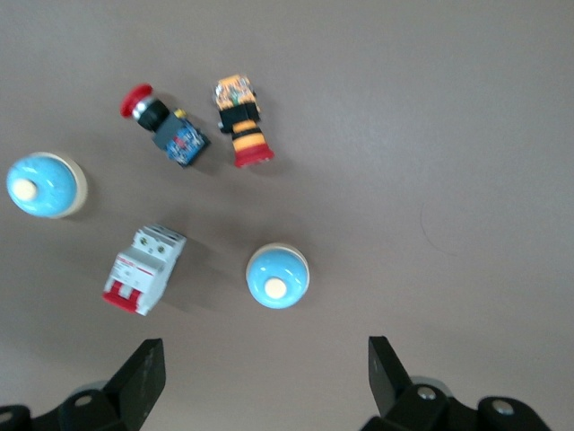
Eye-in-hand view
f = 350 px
Q1. What is the distance that the fingertips are from the breaker at <141, 268>?
A1. The distance from the fingertips to the breaker at <141, 268> is 18 centimetres.

